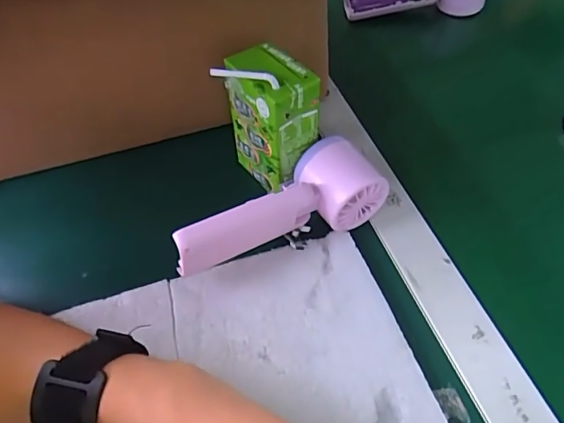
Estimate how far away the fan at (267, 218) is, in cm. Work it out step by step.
Edge pixels: (181, 275), (365, 158)
Actual size: about 16.2 cm
Size in pixels = sqrt((365 - 181)^2 + (275 - 158)^2) = 218 px
Focal length: about 470 px
Distance = focal length * actual size / size in pixels = 470 * 16.2 / 218 = 34.9 cm
